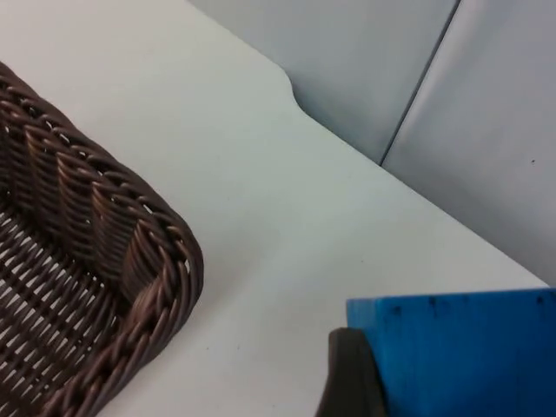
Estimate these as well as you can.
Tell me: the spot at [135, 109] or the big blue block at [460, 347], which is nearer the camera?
the big blue block at [460, 347]

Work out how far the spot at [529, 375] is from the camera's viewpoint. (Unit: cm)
9.7 cm

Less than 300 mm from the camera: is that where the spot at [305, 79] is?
no

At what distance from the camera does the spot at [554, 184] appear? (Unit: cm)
43.9 cm

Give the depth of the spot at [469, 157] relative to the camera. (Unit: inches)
18.9 in

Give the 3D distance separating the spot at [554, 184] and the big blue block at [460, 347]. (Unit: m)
0.396 m

